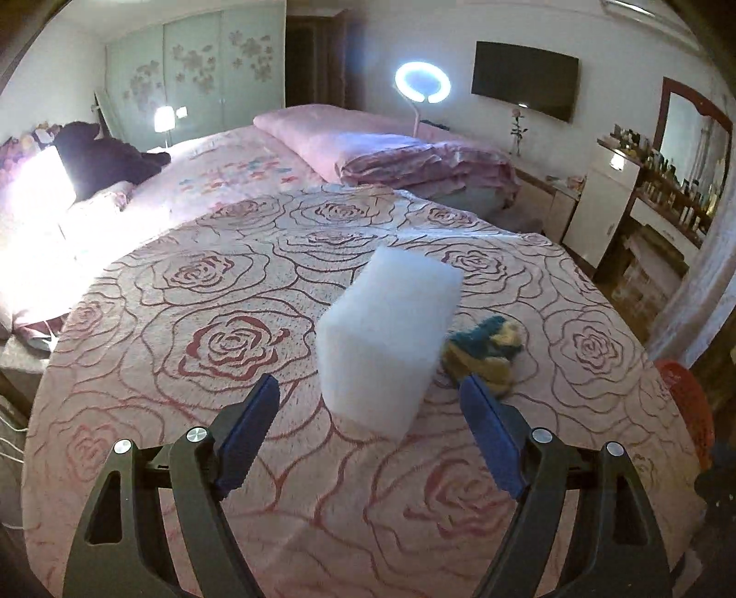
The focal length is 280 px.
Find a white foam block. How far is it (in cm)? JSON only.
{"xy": [390, 336], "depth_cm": 9.5}
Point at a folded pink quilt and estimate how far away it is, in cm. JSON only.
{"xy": [413, 157], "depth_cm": 75.6}
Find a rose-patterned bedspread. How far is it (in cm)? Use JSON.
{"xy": [221, 350], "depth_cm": 17.3}
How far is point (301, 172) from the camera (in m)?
0.840
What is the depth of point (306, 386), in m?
0.162
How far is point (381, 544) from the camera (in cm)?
10.0
